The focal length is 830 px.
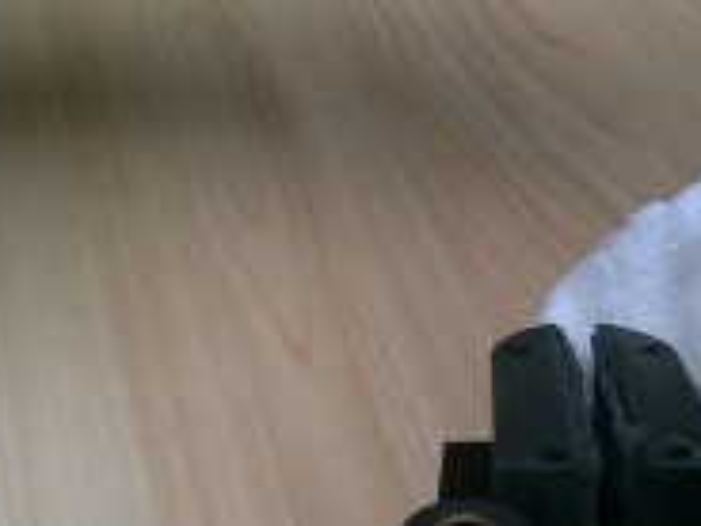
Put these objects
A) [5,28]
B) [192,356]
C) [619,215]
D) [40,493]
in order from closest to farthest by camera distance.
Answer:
[40,493]
[192,356]
[619,215]
[5,28]

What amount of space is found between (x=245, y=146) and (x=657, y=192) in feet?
0.43

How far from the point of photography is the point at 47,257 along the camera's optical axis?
24.3cm

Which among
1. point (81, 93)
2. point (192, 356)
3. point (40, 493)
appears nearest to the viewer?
point (40, 493)

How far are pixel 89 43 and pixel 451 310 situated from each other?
0.16 m

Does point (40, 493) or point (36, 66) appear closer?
point (40, 493)

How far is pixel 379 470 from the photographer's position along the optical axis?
198 millimetres

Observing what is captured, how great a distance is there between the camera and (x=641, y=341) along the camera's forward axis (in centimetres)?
10.8

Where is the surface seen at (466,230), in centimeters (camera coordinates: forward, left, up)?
(24.7, -3.5, 1.0)

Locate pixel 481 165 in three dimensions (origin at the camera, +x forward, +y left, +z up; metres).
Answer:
(0.266, -0.043, 0.031)

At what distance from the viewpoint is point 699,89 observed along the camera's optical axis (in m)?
0.29

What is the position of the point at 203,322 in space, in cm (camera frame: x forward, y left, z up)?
(22.8, 3.7, -1.6)

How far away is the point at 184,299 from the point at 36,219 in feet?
0.17

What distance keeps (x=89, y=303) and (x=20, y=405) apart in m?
0.03

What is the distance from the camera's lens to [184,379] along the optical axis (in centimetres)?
21.7

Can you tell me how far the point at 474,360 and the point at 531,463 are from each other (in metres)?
0.14

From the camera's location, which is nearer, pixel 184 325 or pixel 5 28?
pixel 184 325

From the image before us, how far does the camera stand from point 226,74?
0.29m

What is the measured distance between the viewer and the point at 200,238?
24.8cm

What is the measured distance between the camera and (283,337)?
0.22 m

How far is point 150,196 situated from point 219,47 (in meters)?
0.07

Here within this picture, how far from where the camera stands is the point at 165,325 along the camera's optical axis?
22.8cm

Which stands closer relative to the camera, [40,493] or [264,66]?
[40,493]
